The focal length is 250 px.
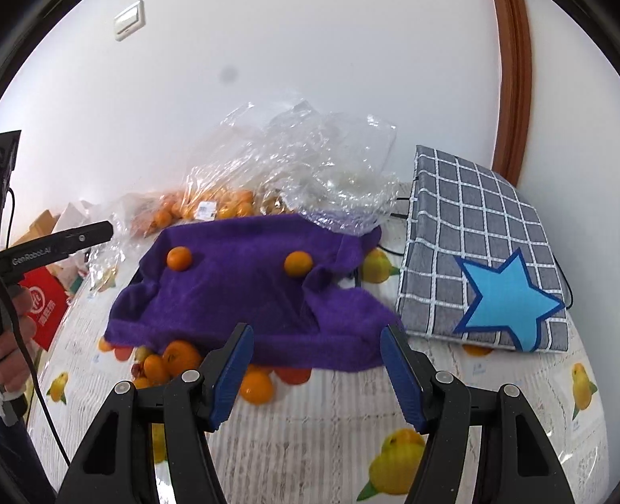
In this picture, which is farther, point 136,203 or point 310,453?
point 136,203

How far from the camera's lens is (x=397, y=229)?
0.36 m

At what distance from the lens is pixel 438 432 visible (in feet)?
0.15

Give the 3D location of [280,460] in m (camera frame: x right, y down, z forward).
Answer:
(-0.028, 0.178, 0.155)

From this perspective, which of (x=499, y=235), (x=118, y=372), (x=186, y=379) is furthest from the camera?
(x=499, y=235)

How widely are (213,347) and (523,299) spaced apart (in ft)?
1.18

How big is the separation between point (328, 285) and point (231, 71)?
44.2cm

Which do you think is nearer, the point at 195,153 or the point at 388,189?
the point at 388,189

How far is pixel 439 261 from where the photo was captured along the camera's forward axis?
281mm

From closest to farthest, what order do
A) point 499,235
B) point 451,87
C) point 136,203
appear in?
point 499,235 → point 451,87 → point 136,203

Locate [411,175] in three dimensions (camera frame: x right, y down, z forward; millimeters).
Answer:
(224, -174, 498)

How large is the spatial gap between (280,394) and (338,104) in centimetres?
48.1

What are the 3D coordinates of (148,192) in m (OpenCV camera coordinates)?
(-0.429, -0.164, 0.540)

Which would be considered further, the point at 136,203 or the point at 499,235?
the point at 136,203

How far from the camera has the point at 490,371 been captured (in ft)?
0.59

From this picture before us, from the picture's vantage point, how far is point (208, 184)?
45.5 cm

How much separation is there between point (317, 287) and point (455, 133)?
0.46 metres

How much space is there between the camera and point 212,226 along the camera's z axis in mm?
384

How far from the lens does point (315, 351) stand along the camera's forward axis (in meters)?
0.21

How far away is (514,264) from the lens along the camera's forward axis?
244 millimetres

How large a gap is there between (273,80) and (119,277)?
47.6 centimetres

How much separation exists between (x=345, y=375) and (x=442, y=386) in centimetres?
16.7

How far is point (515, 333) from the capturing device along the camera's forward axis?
7.18 inches
